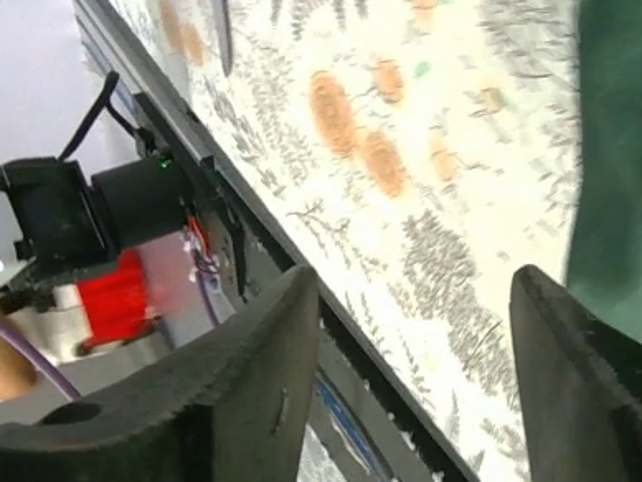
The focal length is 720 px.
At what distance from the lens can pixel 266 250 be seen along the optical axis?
1.547 feet

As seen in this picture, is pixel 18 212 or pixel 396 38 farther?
pixel 18 212

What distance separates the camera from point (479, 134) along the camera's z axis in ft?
0.74

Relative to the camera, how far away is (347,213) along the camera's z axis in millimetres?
339

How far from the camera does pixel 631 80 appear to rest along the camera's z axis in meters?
0.15

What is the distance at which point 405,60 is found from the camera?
24.7cm

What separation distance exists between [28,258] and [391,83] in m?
0.31

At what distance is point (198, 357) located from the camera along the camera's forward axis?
9.8 cm

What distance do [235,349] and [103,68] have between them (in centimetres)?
68.4

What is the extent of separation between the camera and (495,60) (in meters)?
0.20

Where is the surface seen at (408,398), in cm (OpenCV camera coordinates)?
(4.4, 7.8, 35.8)

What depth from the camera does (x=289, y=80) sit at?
342 mm

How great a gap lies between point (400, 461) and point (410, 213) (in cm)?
17.0

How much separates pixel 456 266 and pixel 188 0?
10.26 inches

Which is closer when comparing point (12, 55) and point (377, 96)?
point (377, 96)

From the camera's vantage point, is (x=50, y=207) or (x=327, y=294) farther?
(x=50, y=207)

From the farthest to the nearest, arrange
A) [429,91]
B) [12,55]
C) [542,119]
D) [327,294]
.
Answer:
[12,55], [327,294], [429,91], [542,119]

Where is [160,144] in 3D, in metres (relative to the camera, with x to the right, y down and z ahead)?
(-0.126, -0.078, 0.589)

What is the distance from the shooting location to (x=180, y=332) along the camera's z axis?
0.91 meters

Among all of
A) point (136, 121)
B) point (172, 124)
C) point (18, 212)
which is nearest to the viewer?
point (18, 212)

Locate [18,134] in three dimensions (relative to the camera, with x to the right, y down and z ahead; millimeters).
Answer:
(-328, -119, 825)

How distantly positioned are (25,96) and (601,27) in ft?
2.50

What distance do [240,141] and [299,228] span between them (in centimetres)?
7.4
